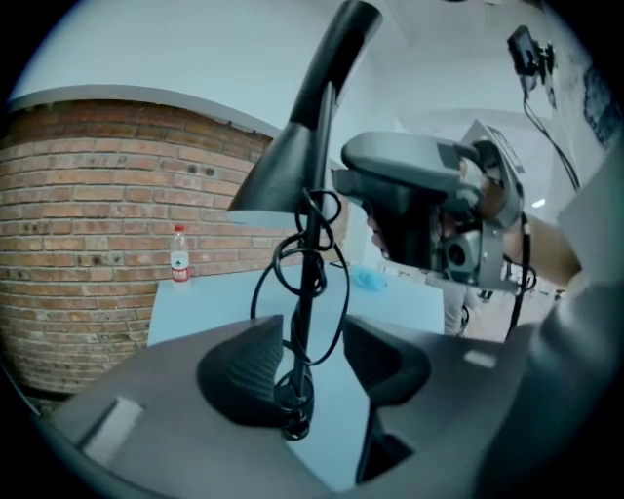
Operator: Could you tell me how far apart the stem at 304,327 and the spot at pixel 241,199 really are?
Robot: approximately 0.125m
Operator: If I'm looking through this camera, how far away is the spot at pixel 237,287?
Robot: approximately 0.528m
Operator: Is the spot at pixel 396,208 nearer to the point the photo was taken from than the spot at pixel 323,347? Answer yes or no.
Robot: yes
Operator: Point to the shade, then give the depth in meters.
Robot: 277,179, 0.111m
